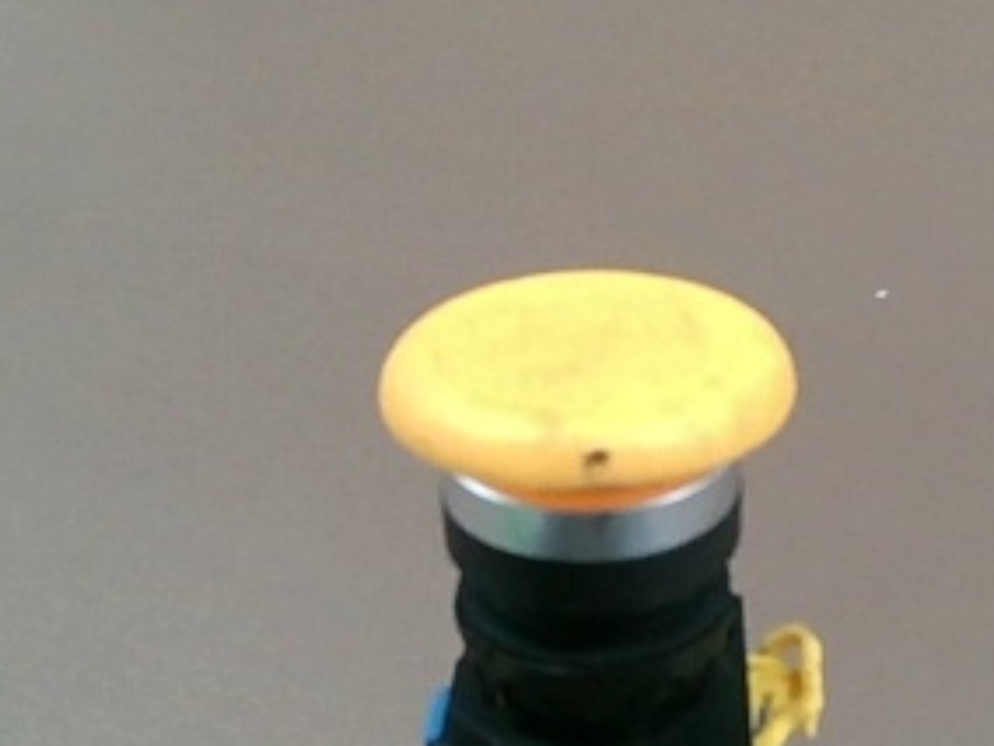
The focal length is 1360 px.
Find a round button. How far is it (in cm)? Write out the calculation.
Location: (579, 390)
Endpoints: (379, 390), (796, 390)
Apparent size = 796 − 379 = 417 px
Real size ≈ 3.7 cm
Depth = focal length × real size ÷ apparent size = 1360 × 3.7 ÷ 417 = 12.1 cm
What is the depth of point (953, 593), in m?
0.242
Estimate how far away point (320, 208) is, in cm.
32.6
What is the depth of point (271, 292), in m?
0.305
